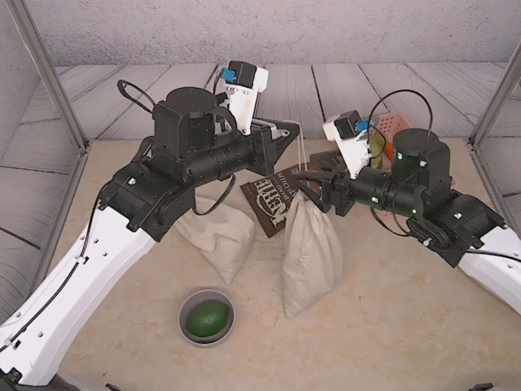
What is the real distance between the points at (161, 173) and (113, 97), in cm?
74.6
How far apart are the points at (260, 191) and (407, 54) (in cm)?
50.8
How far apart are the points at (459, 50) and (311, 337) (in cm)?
78.2
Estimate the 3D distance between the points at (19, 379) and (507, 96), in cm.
121.5
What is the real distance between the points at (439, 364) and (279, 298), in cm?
34.2
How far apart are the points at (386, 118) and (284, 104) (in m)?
0.298
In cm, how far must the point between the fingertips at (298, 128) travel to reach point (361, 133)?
9.2
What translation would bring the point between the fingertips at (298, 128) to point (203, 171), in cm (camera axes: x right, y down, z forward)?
-12.8, 6.3, -10.6
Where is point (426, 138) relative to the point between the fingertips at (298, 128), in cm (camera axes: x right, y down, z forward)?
15.5, 2.2, -8.7
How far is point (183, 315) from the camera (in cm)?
84.6
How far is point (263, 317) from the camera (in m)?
0.900
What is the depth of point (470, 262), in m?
0.500
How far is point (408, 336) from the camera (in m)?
0.870
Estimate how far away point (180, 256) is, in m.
0.964
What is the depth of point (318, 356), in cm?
84.9
